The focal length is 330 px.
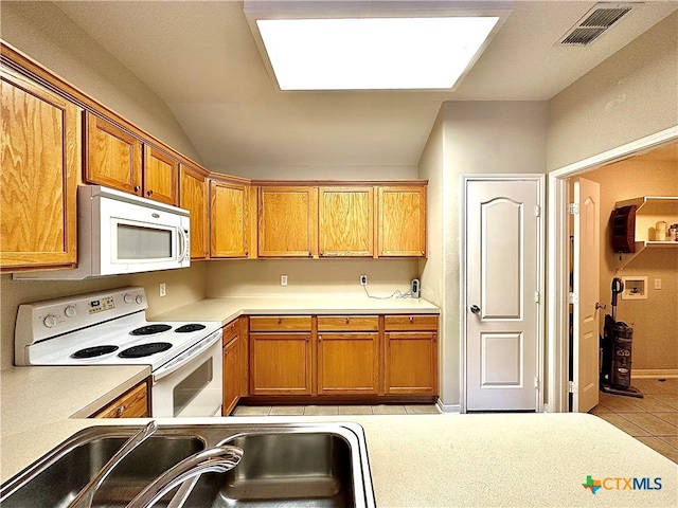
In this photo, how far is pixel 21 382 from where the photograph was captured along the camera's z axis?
1.36m

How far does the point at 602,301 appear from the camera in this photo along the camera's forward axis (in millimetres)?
3738

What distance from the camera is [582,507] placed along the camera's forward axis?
0.68 meters

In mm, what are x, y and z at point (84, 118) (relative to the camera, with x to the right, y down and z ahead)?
(-1167, -624, 1527)

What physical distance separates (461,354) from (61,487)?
2666mm

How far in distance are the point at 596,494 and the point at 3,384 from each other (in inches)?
78.6

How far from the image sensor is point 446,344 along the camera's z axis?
287 cm

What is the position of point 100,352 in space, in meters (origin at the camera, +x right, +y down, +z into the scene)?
(-1.20, 0.50, 1.68)

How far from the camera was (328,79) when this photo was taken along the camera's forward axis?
208cm

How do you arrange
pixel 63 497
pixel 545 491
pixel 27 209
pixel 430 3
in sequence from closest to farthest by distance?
pixel 545 491 < pixel 63 497 < pixel 27 209 < pixel 430 3

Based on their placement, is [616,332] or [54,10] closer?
[54,10]

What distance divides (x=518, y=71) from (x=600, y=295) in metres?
2.78

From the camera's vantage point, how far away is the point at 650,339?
12.3 ft

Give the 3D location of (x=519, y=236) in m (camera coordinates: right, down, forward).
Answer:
(1.52, -0.15, 2.81)

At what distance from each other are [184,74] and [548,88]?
2778 millimetres

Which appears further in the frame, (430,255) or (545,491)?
(430,255)

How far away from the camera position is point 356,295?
374 centimetres

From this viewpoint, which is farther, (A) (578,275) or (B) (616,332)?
(B) (616,332)

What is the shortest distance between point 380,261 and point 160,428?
2.98m

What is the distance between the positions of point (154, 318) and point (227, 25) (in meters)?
2.14

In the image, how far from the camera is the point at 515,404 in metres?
2.84

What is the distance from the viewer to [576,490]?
726 millimetres

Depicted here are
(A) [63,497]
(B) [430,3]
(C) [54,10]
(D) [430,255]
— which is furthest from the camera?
(D) [430,255]
